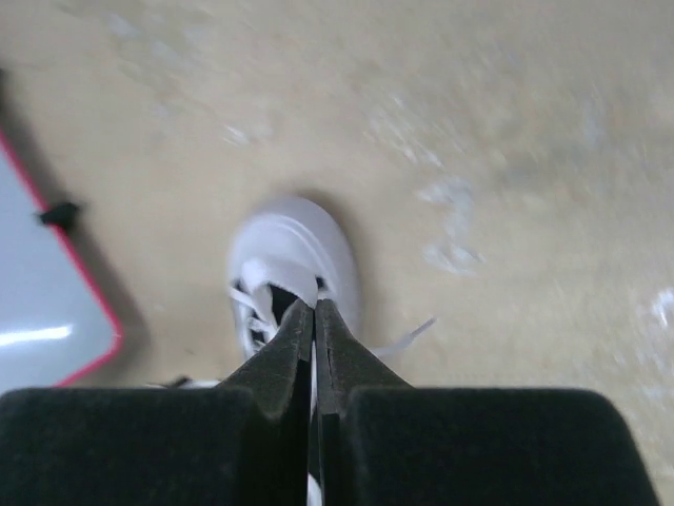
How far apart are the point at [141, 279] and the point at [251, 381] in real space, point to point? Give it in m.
0.368 meters

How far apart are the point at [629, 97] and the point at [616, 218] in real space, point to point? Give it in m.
0.061 meters

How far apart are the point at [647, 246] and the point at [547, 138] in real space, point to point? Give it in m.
0.076 meters

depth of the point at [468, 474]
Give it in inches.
1.2 inches

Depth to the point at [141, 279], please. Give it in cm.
41.1 centimeters

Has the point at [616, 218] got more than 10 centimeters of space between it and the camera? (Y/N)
Y

